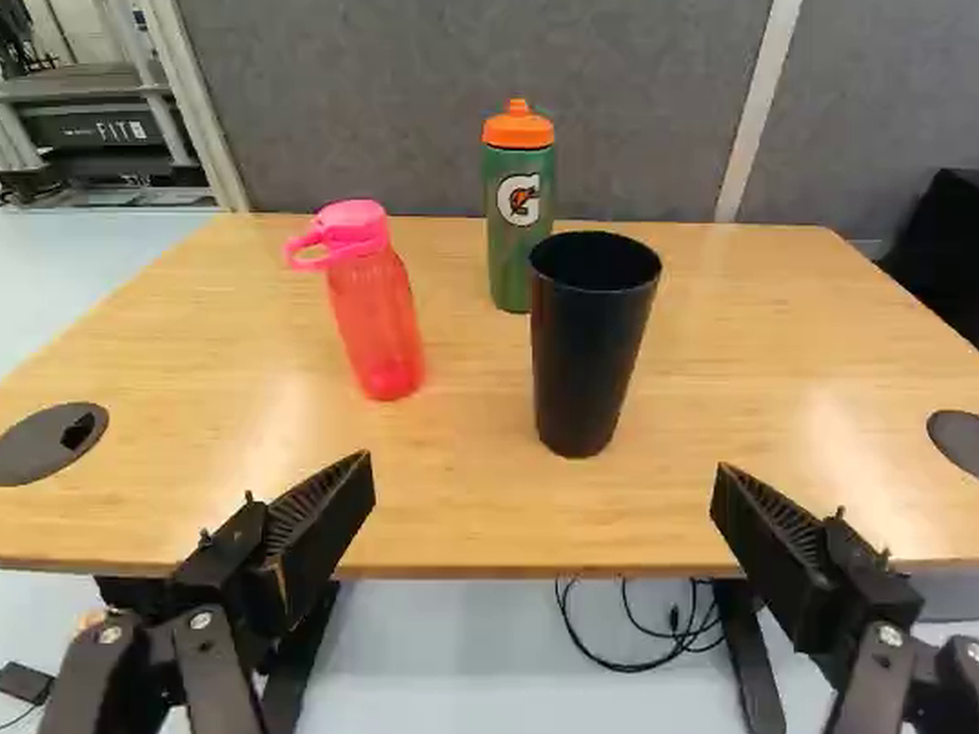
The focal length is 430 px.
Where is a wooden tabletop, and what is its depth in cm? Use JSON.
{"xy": [198, 355], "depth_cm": 46.3}
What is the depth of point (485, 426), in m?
0.400
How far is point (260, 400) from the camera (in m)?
0.416
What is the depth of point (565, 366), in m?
0.302
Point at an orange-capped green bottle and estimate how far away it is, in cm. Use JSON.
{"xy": [514, 235], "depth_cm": 46.9}
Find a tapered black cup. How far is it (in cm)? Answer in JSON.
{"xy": [587, 355], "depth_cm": 29.2}
